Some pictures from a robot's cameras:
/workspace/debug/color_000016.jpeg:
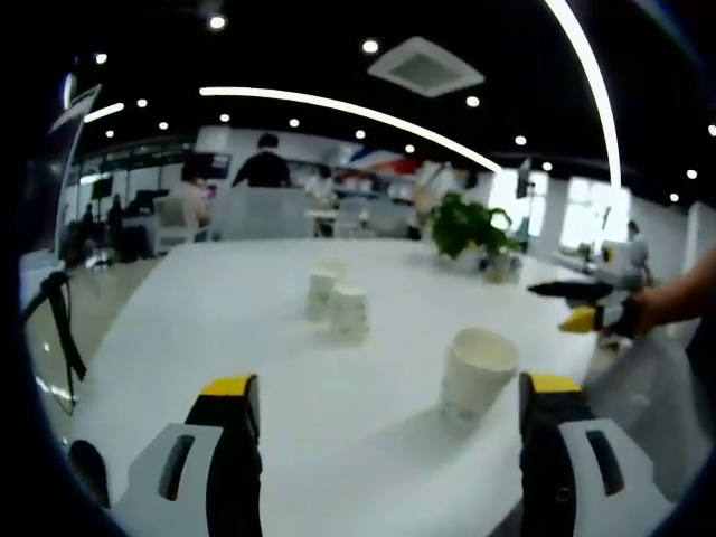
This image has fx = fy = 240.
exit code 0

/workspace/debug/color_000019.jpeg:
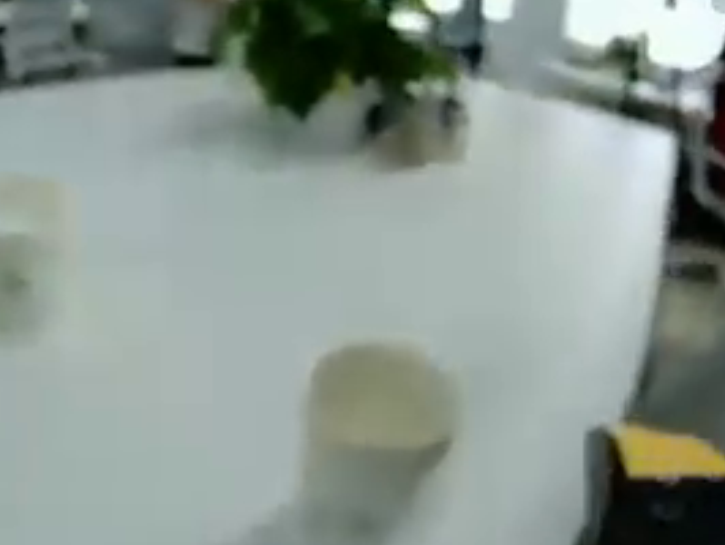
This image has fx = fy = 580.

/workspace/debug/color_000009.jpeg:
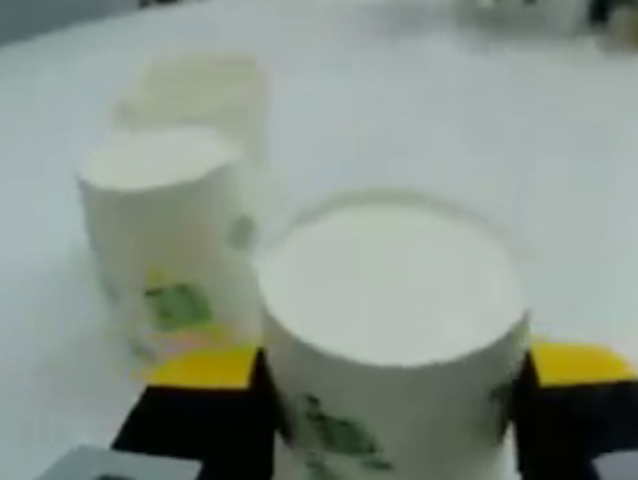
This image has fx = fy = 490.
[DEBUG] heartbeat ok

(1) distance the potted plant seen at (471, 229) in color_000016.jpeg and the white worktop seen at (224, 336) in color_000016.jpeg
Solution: Around 78.6 cm.
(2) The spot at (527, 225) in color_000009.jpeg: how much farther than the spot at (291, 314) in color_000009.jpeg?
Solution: Around 15.1 cm.
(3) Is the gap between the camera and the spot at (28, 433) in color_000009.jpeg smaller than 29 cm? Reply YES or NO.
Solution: YES.
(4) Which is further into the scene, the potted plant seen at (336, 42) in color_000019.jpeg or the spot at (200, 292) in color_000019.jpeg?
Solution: The potted plant seen at (336, 42) in color_000019.jpeg.
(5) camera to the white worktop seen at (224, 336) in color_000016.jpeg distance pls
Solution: Around 30.4 cm.
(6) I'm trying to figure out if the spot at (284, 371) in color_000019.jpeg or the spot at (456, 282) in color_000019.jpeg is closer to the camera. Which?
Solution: The spot at (284, 371) in color_000019.jpeg.
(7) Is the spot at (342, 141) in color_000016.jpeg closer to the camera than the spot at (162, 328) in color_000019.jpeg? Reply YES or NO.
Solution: NO.
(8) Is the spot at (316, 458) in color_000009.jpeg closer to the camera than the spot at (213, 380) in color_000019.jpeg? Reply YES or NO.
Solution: YES.
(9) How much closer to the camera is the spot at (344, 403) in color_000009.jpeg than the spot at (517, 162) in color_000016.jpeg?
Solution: 461.6 cm.
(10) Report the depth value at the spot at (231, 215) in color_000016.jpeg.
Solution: Around 91.3 cm.
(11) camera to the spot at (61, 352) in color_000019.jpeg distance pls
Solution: Around 37.6 cm.
